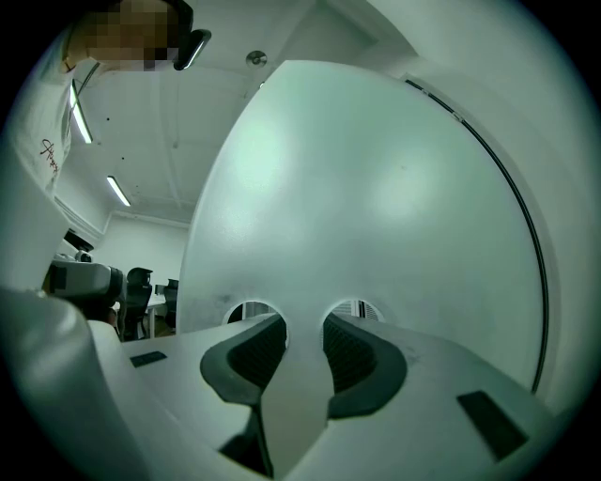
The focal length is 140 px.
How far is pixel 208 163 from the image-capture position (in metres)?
2.598

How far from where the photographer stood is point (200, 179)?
2.970 m

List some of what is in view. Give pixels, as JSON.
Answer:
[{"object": "door", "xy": [376, 187]}]
